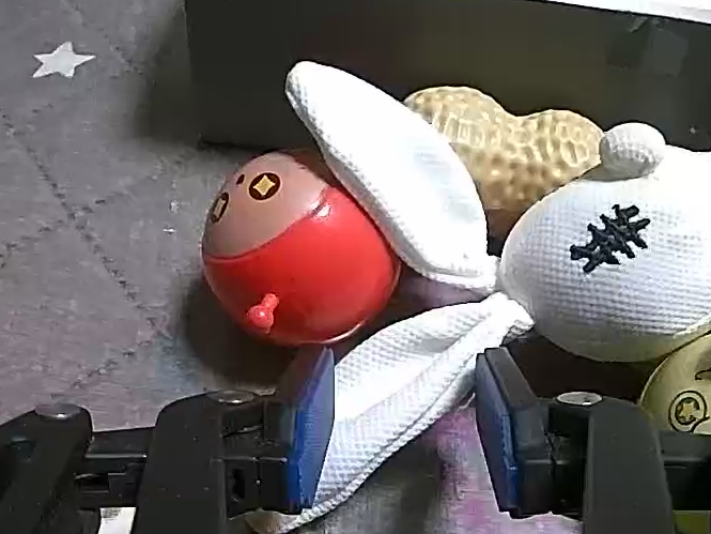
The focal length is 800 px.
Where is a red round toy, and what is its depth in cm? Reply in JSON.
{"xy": [298, 267], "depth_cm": 17.5}
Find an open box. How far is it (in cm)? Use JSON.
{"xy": [571, 31], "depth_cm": 22.3}
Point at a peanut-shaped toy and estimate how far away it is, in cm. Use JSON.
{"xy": [507, 138], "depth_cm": 21.4}
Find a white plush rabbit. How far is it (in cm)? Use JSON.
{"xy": [635, 267], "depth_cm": 16.8}
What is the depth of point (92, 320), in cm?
20.3
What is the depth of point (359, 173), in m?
0.18
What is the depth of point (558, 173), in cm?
21.4
